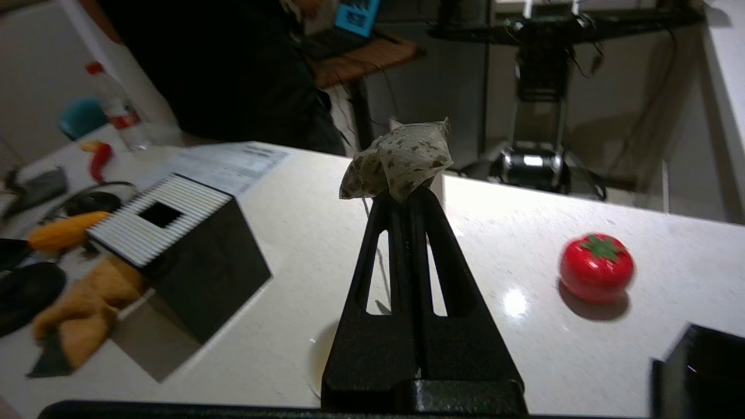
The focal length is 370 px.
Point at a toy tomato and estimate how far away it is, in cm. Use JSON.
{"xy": [596, 258], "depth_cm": 40.4}
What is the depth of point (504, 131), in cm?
163.1
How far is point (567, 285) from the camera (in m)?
0.429
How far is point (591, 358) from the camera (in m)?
0.385
